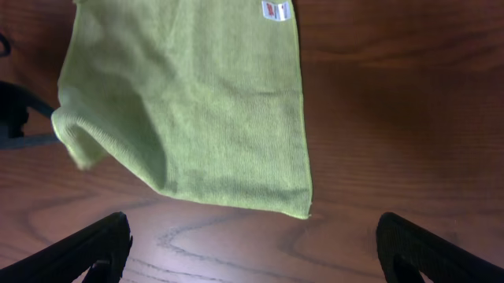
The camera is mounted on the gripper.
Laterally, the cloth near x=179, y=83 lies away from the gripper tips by 9.0 cm left.
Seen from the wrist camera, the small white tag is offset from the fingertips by 2.6 cm right.
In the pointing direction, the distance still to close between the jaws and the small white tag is 28.5 cm.
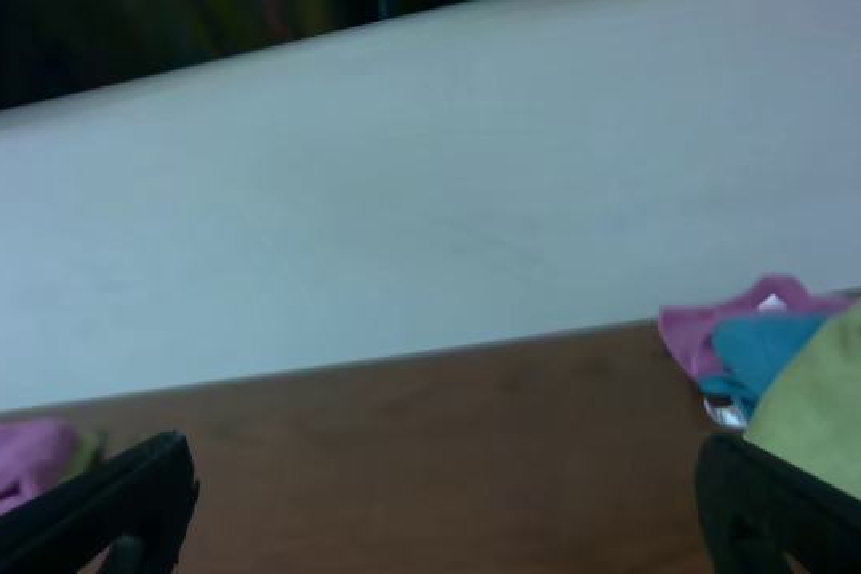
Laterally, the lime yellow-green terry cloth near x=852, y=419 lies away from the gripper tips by 30.9 cm right.
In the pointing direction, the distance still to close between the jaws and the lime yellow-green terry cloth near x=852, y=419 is 23.8 cm.
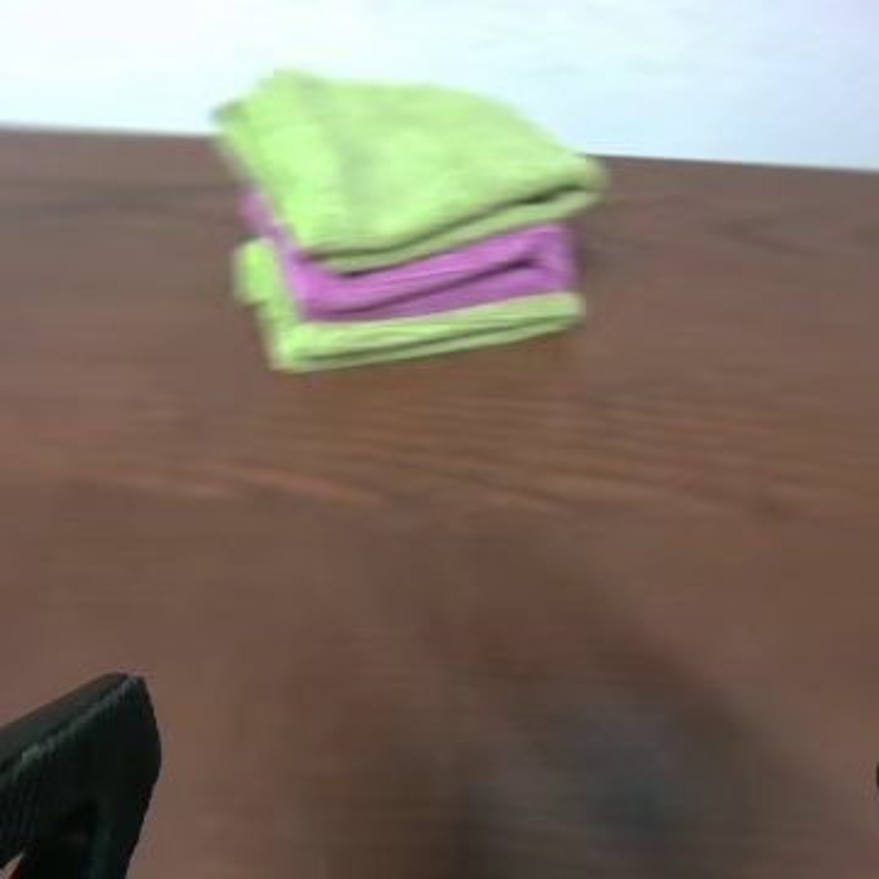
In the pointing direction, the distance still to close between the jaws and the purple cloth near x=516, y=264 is 33.6 cm.
